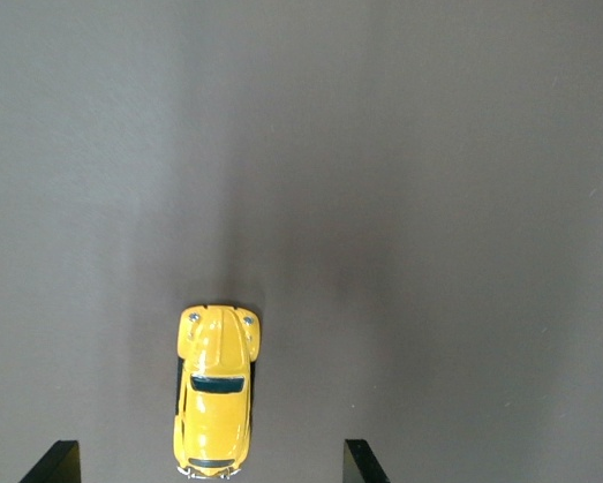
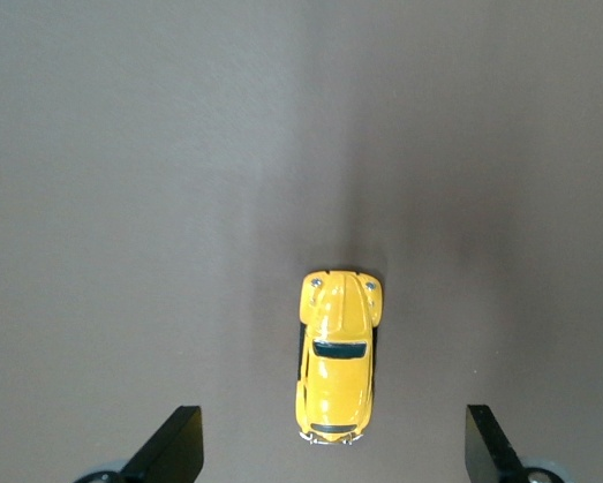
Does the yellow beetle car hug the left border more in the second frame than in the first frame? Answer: No.
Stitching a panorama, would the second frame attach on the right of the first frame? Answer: No.
